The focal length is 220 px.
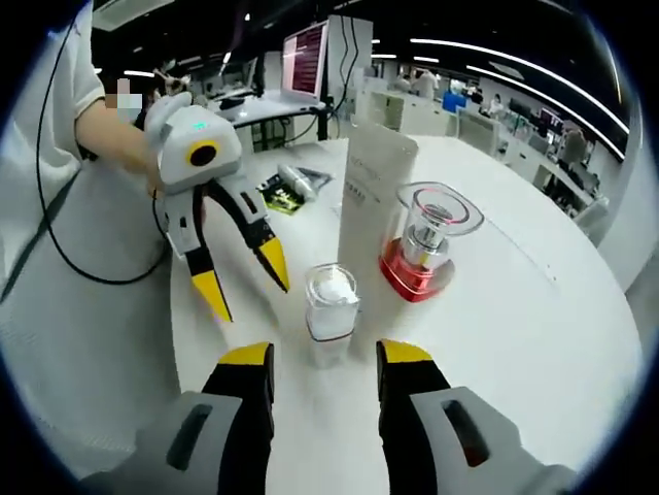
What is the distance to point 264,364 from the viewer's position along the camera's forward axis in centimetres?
8.4

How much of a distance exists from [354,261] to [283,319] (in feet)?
0.385

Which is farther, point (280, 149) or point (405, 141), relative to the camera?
point (280, 149)

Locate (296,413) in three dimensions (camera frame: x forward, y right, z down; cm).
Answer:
(15.5, -2.7, 14.8)

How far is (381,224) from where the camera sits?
0.395ft

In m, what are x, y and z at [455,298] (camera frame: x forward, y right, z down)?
(0.242, 0.168, 0.065)

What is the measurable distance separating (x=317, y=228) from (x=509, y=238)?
389mm

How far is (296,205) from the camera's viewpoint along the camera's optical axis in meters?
0.374

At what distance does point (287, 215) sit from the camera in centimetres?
35.6

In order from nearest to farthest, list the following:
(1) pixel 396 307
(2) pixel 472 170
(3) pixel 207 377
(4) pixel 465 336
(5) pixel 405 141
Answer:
(5) pixel 405 141, (1) pixel 396 307, (3) pixel 207 377, (4) pixel 465 336, (2) pixel 472 170

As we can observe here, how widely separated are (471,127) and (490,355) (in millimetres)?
2019

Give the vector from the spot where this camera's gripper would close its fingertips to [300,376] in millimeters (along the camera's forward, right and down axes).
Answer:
(53, -36, 66)

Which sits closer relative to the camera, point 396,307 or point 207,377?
point 396,307

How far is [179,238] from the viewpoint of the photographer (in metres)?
0.162

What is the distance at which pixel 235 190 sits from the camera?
193 millimetres

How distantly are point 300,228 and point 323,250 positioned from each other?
0.058 meters

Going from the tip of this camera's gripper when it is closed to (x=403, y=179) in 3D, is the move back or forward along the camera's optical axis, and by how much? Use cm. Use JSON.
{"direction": "back", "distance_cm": 3.0}

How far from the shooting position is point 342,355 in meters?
0.168

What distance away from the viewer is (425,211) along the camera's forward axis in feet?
0.290

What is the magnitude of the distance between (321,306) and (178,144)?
0.152 m

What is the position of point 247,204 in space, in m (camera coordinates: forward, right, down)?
(0.196, -0.075, -0.042)

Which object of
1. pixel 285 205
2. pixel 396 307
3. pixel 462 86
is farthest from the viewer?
pixel 462 86

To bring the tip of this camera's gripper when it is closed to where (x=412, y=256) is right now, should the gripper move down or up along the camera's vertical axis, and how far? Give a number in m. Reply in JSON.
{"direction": "up", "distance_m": 0.052}

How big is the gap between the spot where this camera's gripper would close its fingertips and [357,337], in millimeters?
75

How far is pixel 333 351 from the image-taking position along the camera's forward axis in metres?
0.150

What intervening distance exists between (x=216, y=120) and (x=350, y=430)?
0.930 feet
